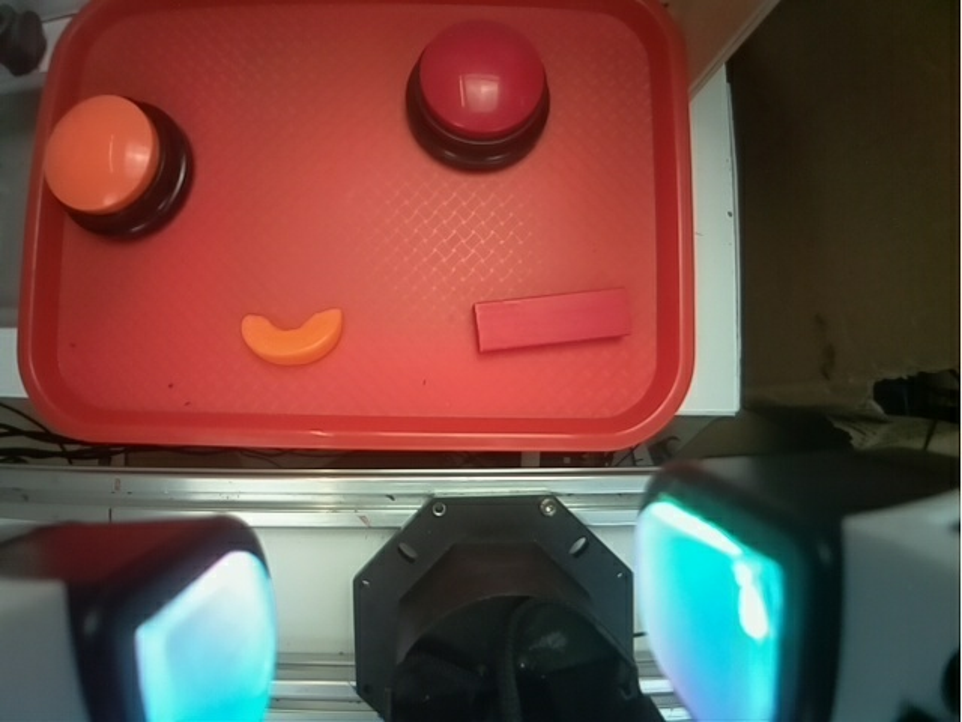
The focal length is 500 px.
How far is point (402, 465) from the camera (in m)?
0.287
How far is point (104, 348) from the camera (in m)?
0.290
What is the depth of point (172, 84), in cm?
29.8
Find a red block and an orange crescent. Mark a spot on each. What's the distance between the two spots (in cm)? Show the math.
Red block: pixel (552, 319), depth ≈ 28.6 cm
Orange crescent: pixel (293, 339), depth ≈ 28.4 cm
Difference across the image ≈ 14.9 cm
Depth difference = 28.6 − 28.4 = 0.2 cm
Total distance = √(difference across the image² + depth difference²) = √(14.9² + 0.2²) = 14.9 cm
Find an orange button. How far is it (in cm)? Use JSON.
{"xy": [110, 158], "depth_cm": 26.1}
